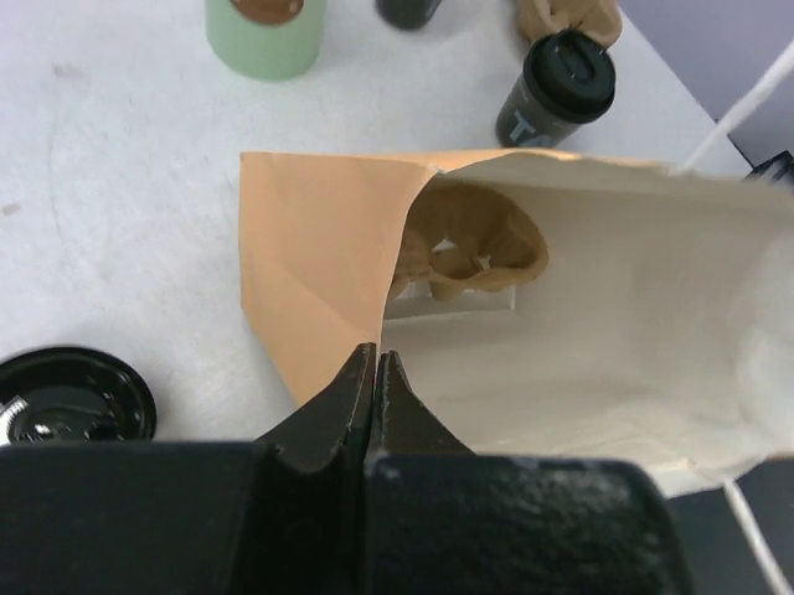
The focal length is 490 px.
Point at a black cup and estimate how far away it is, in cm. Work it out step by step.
Location: (563, 89)
Edges: (518, 78), (598, 116)
Span in the image = √((598 - 518)² + (116 - 78)²) = 89 px
Actual span ≈ 7.6 cm
Distance = focal length × actual span / span in the image = 490 × 7.6 / 89 = 41.8 cm
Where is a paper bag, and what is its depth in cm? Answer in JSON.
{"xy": [643, 352], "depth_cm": 29.7}
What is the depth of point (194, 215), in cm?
39.7
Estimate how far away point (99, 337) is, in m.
0.352
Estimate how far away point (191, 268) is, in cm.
38.4
